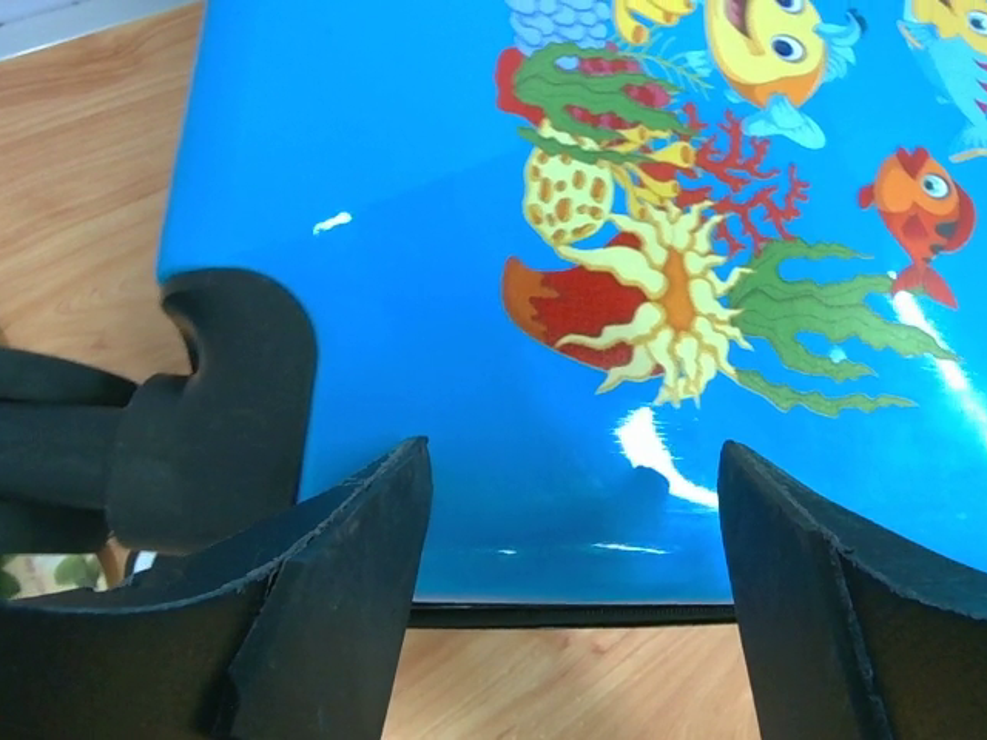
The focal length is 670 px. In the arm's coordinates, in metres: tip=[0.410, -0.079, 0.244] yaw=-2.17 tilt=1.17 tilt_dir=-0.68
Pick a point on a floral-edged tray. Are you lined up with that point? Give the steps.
Floral-edged tray: pixel (10, 577)
Going straight down, the gripper lands at: (559, 464)
Gap right in the picture: about -0.225 m
Gap up in the picture: about -0.034 m
Picture right, in the arm's axes = (cos(yaw), sin(yaw)) = (cos(-2.17), sin(-2.17)) = (-0.564, -0.826)
Picture up, in the arm's axes = (-sin(yaw), cos(yaw)) = (0.826, -0.564)
Move = gap right * picture right + gap up * picture up = -0.225 * (-0.564, -0.826) + (-0.034) * (0.826, -0.564) = (0.099, 0.205) m
Target = tip + move = (0.410, -0.079) + (0.099, 0.205) = (0.509, 0.126) m
Length of the move = sqrt(0.099^2 + 0.205^2) = 0.228 m
Lined up (within 0.02 m)? 0.228 >= 0.02, so no
